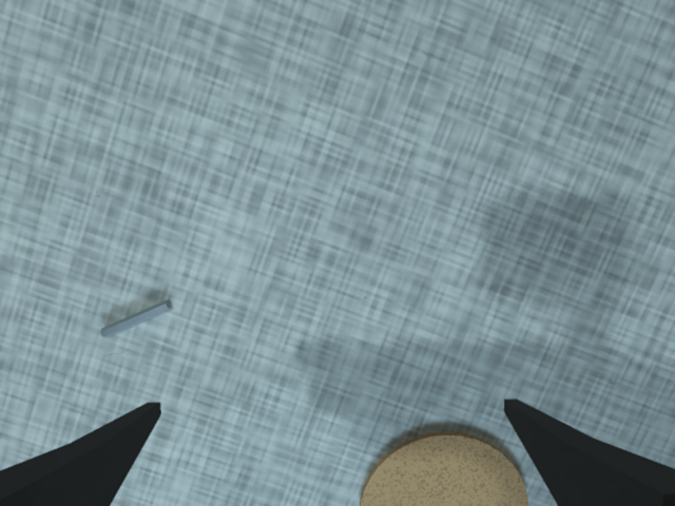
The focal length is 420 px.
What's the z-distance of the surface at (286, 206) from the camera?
Around 238 millimetres.

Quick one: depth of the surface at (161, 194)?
Around 236 millimetres.

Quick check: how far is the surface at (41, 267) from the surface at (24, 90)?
Around 97 millimetres.

